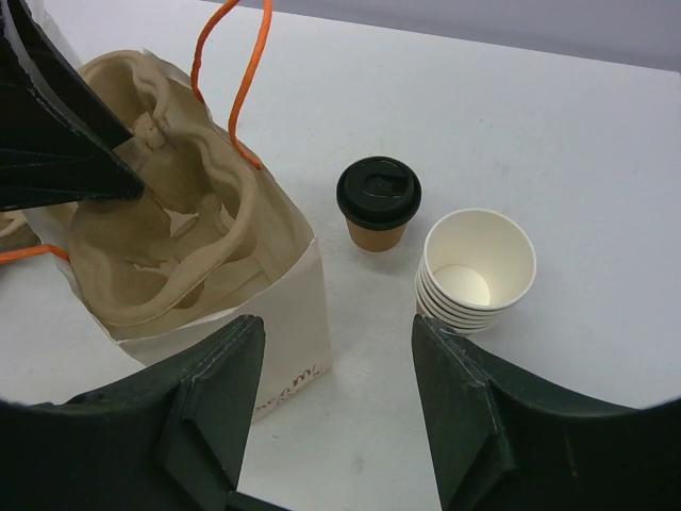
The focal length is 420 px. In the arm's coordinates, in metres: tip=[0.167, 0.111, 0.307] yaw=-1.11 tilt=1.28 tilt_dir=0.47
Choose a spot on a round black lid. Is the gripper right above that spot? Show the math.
Round black lid: at (379, 188)
Spot straight below the gripper: (346, 393)
Gap right in the picture ≈ 0.037 m
Gap up in the picture ≈ 0.189 m
Picture right, in the arm's axes = (cos(yaw), sin(yaw)) = (cos(-1.11), sin(-1.11)) = (0.445, -0.896)
Picture up, in the arm's axes = (-sin(yaw), cos(yaw)) = (0.896, 0.445)
Move = gap right × picture right + gap up × picture up = 0.037 × (0.445, -0.896) + 0.189 × (0.896, 0.445) = (0.186, 0.051) m
Goal = tip + move = (0.167, 0.111) + (0.186, 0.051) = (0.353, 0.162) m
Length of the move = √(0.186² + 0.051²) = 0.193 m
Lined up (within 0.02 m)? 0.193 ≥ 0.02, so no
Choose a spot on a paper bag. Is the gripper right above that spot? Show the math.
Paper bag: at (214, 247)
Spot straight below the gripper: (346, 393)
Gap right in the picture ≈ -0.055 m
Gap up in the picture ≈ 0.038 m
Picture right, in the arm's axes = (cos(yaw), sin(yaw)) = (cos(-1.11), sin(-1.11)) = (0.445, -0.896)
Picture up, in the arm's axes = (-sin(yaw), cos(yaw)) = (0.896, 0.445)
Move = gap right × picture right + gap up × picture up = -0.055 × (0.445, -0.896) + 0.038 × (0.896, 0.445) = (0.010, 0.066) m
Goal = tip + move = (0.167, 0.111) + (0.010, 0.066) = (0.177, 0.177) m
Length of the move = √(0.010² + 0.066²) = 0.067 m
Lined up (within 0.02 m)? 0.067 ≥ 0.02, so no
